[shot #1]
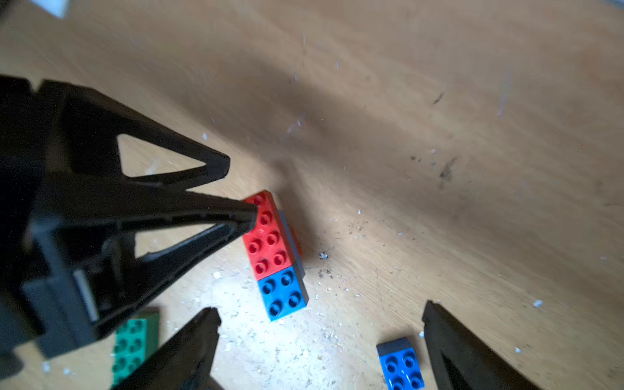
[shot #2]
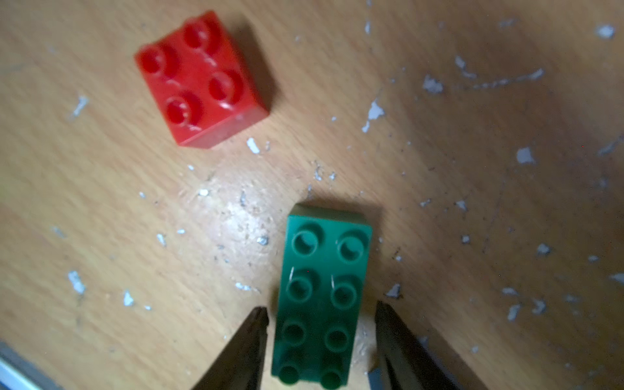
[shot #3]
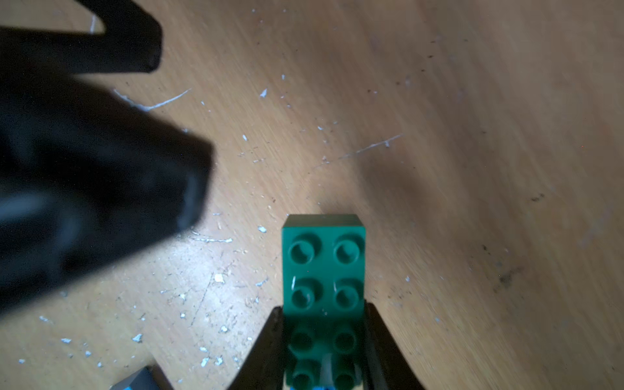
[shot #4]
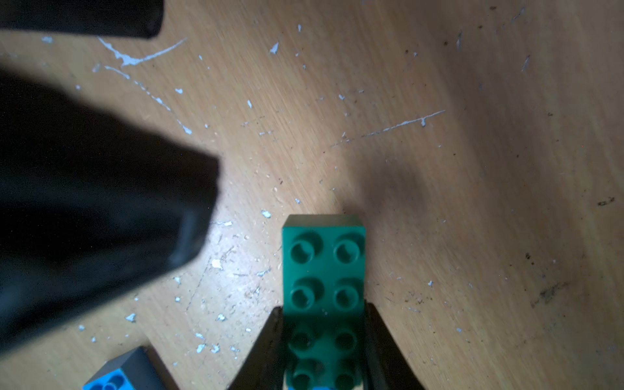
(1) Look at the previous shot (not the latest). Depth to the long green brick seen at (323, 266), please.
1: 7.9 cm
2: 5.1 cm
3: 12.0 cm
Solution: 1
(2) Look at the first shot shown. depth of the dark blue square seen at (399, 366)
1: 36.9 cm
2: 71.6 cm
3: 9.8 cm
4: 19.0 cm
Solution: 4
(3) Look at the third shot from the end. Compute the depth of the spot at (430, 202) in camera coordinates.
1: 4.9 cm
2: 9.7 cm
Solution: 2
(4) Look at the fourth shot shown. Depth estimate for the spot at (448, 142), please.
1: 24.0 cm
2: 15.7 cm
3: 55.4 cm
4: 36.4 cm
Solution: 2
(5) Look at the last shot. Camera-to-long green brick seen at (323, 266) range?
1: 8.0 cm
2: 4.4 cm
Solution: 1
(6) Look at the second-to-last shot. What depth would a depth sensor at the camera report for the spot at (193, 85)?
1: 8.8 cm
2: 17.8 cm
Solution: 2
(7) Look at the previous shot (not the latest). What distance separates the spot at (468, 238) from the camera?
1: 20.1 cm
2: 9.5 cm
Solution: 1
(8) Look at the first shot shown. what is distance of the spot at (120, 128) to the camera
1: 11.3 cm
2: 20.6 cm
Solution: 1
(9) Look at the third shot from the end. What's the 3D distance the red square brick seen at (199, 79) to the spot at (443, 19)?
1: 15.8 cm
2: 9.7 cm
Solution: 2
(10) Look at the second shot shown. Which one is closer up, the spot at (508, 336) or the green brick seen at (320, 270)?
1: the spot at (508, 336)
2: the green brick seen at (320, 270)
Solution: 2
